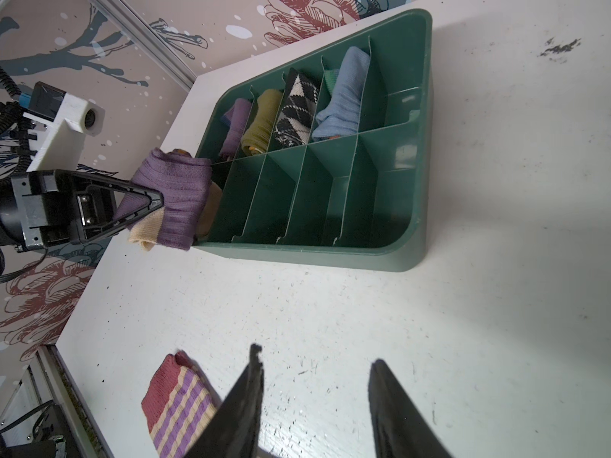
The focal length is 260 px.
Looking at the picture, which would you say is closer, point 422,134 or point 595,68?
point 422,134

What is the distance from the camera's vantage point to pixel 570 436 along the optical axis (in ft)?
0.505

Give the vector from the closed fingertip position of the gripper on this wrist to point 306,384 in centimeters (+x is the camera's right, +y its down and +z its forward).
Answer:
(-0.2, 9.3, 15.9)

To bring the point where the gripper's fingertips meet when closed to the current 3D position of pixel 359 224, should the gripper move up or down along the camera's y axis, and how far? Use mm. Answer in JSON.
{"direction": "up", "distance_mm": 53}

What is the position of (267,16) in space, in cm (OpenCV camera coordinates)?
(-7.4, -39.8, 50.9)

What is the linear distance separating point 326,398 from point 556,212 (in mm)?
244

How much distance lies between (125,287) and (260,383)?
0.539 m

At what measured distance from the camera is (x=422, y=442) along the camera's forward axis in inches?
2.33

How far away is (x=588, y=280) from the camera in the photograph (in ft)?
0.567

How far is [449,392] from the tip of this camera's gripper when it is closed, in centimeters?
16.0

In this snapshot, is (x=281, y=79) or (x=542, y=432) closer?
(x=542, y=432)

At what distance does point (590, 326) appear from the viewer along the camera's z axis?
16.5 centimetres

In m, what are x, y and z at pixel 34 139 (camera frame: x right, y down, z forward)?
(-0.260, -0.081, 0.256)

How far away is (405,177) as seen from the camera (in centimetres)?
27.3

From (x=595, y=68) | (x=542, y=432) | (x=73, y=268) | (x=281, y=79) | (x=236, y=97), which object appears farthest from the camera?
(x=73, y=268)

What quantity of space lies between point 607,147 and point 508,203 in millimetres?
78

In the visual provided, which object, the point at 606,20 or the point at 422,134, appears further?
the point at 606,20

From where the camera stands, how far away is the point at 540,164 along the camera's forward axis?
0.696 ft

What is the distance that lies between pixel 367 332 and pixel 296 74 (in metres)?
0.282

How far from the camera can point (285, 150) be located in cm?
29.4

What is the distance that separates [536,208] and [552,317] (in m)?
0.080

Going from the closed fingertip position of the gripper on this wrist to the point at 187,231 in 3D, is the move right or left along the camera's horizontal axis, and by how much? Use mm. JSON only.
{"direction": "left", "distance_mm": 129}

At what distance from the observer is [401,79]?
297mm

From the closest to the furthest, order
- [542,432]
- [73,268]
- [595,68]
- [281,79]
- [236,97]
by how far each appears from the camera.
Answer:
[542,432]
[595,68]
[281,79]
[236,97]
[73,268]

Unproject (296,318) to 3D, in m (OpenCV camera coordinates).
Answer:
(-0.009, 0.092, 0.286)

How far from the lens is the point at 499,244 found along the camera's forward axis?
0.208 metres

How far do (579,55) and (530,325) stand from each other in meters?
0.240
